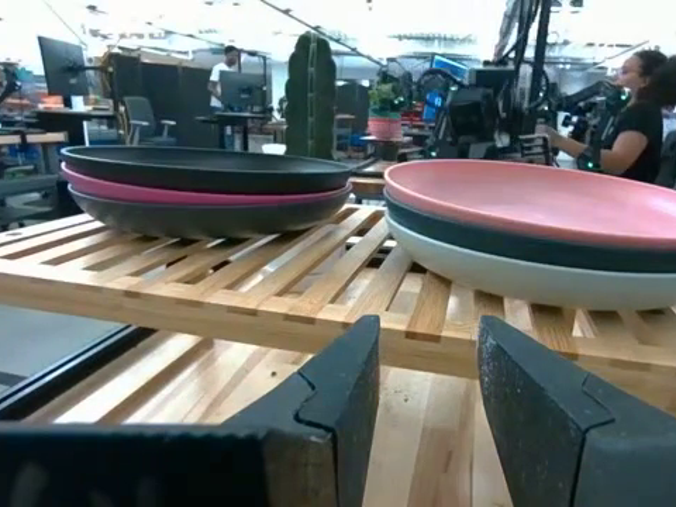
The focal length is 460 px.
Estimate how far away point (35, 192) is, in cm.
329.6
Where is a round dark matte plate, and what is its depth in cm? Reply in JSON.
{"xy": [188, 169], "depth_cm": 22.8}
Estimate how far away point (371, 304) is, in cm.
21.1
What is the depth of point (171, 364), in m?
0.46
